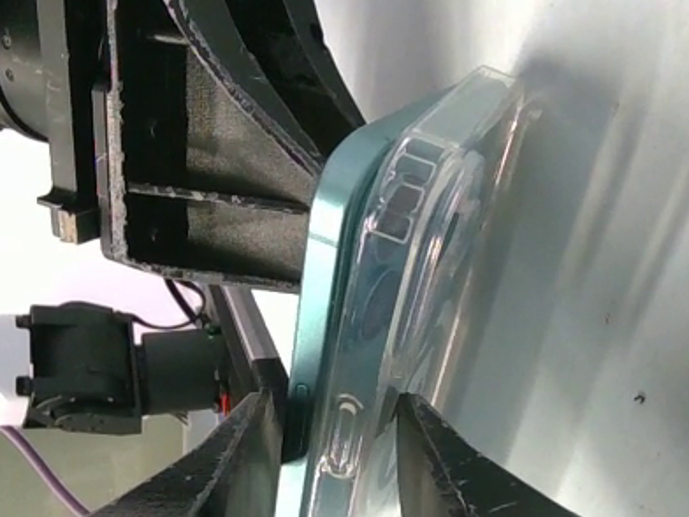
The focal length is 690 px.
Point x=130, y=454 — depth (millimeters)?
914 millimeters
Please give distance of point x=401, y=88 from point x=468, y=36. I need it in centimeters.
4.2 centimeters
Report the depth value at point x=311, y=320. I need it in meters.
0.130 meters
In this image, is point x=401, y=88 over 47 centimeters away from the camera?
no
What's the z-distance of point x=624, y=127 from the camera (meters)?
0.133 meters
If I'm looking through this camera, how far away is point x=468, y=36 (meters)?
0.188 meters
